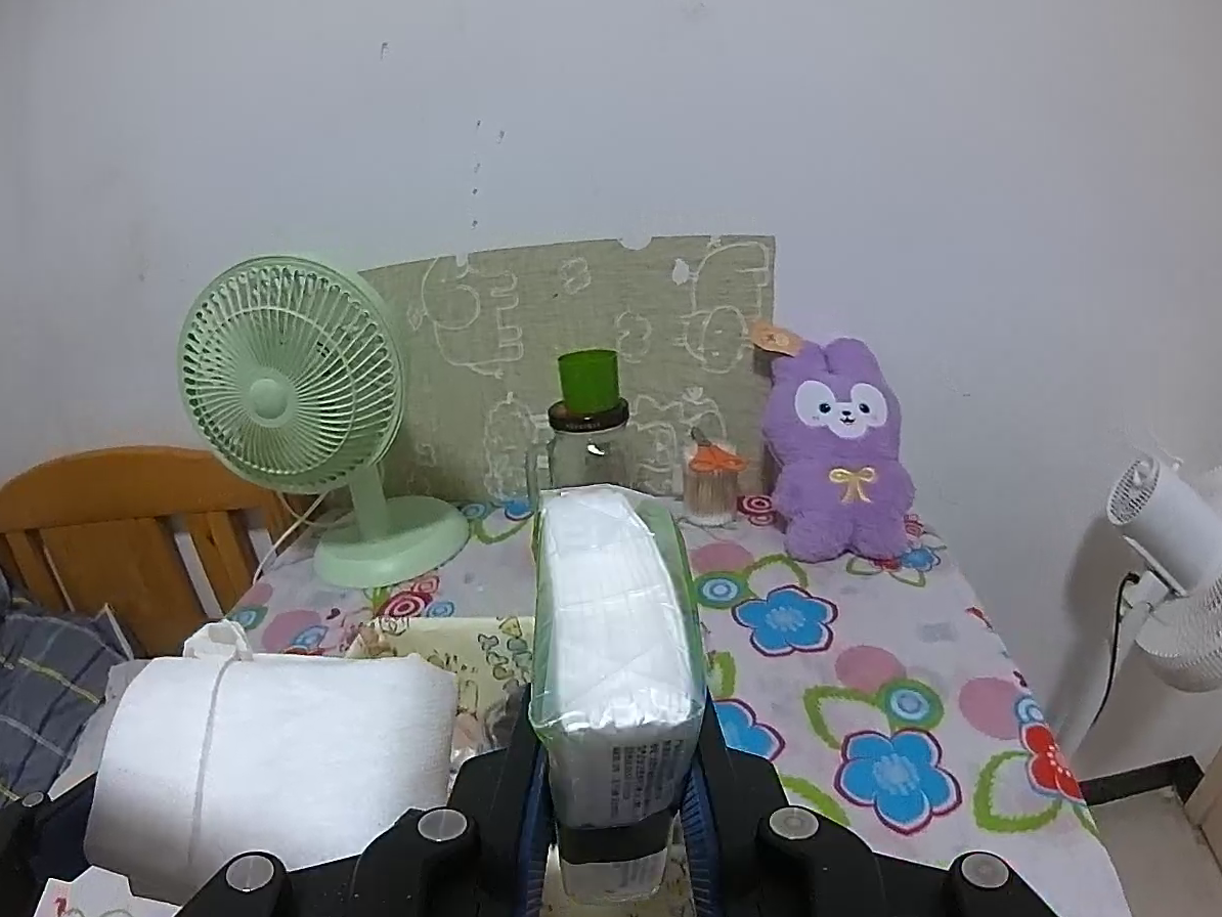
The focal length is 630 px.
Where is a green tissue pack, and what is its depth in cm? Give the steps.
Location: (612, 622)
Edges: (531, 691), (707, 696)
Size in the image = √((707 - 531)² + (696 - 691)²) = 176 px
Real size ≈ 2.4 cm
Distance = focal length × real size / size in the image = 630 × 2.4 / 176 = 8.6 cm
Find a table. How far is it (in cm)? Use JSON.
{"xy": [875, 663], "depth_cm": 43.2}
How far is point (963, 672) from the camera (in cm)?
40.9
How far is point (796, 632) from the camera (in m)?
0.47
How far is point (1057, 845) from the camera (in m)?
0.27
